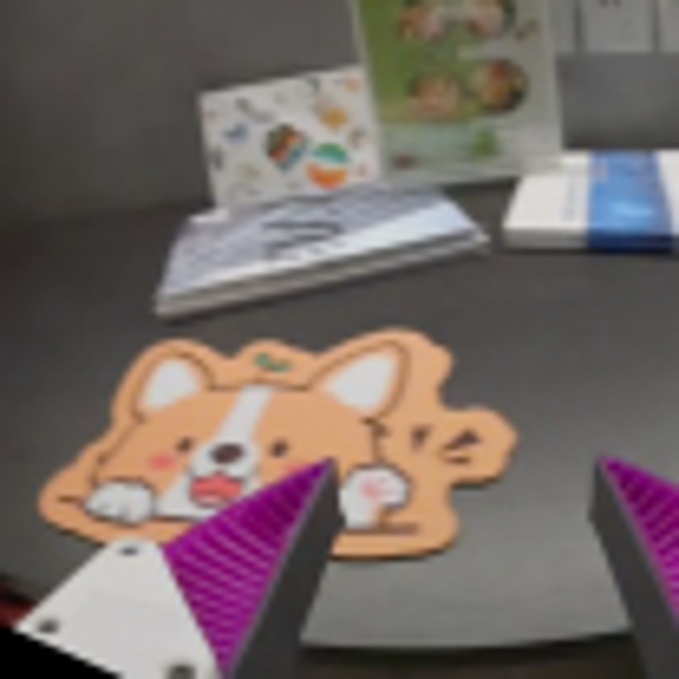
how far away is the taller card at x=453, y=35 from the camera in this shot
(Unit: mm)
538
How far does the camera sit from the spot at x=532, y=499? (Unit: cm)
26.8
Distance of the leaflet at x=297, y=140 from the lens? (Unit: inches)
26.4
